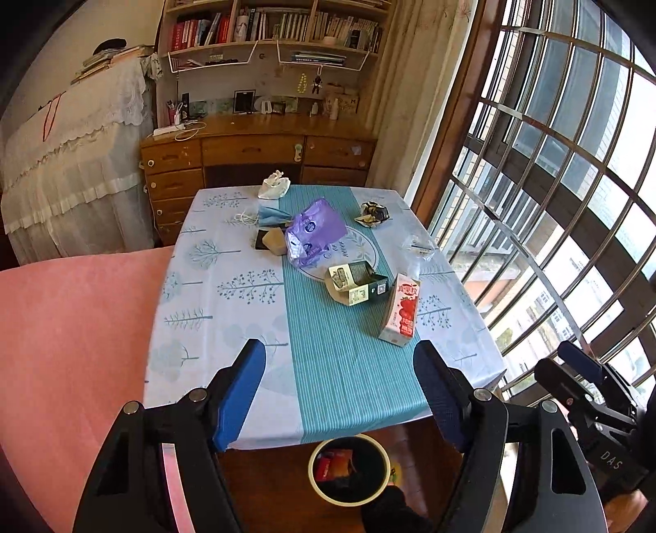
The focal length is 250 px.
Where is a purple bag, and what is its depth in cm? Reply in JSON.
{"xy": [315, 228], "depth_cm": 51.9}
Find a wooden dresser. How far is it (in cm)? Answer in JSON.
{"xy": [238, 149], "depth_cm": 98.4}
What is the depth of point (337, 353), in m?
0.394
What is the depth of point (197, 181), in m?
1.041
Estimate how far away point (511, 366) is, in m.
0.699
